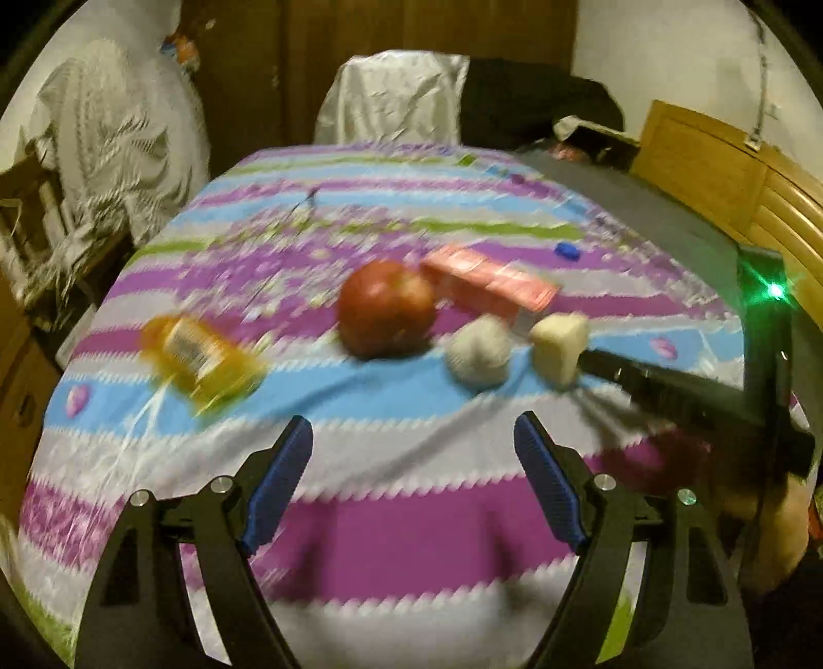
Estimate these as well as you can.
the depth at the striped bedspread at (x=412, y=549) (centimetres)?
13 centimetres
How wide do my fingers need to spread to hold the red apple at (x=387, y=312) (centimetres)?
7 centimetres
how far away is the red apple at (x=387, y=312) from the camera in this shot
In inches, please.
9 inches
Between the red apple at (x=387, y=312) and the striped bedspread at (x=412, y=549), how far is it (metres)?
0.16 metres
